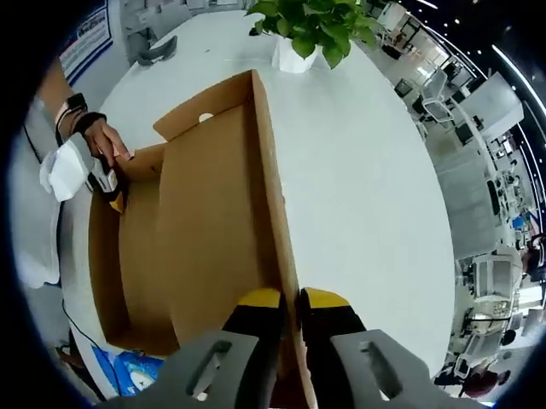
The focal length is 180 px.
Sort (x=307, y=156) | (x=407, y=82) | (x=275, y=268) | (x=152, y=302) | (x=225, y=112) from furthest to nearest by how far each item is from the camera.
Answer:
(x=407, y=82)
(x=307, y=156)
(x=152, y=302)
(x=225, y=112)
(x=275, y=268)

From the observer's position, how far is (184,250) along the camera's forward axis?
15.0cm

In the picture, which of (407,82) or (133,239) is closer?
(133,239)

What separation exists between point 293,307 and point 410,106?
3.567m

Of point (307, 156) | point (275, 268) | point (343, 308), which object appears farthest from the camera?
point (307, 156)

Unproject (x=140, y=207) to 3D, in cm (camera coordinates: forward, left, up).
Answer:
(24.2, 25.1, 0.3)

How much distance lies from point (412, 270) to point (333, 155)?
341 millimetres

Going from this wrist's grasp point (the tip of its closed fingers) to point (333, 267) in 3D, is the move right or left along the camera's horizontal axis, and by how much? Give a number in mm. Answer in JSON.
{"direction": "right", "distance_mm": 77}

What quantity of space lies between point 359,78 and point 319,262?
70.8 centimetres

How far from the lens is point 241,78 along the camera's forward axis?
150 millimetres

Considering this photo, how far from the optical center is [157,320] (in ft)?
0.636

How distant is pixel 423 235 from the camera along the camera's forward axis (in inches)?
14.93

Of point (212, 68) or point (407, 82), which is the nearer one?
point (212, 68)

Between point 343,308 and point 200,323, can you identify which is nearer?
point 343,308

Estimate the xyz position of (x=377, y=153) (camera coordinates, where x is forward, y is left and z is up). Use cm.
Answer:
(41.4, -24.6, 14.6)

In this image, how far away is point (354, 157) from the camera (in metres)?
0.389

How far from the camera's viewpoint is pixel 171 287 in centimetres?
14.7

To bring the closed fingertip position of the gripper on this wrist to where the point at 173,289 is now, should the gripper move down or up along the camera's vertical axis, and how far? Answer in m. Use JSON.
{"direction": "down", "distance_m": 0.027}

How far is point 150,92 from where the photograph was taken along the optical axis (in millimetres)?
333

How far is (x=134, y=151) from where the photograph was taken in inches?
7.58

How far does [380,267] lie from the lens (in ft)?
1.068

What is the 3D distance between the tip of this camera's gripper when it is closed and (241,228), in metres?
0.061

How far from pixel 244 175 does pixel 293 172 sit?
0.202 m

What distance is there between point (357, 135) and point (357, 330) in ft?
1.511

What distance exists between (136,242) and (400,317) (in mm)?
566

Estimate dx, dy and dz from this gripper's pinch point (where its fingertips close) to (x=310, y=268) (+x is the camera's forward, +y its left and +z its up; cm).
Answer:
(16.9, -3.5, -4.8)

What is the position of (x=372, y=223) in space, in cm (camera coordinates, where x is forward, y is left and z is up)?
(34.9, -18.7, -3.1)
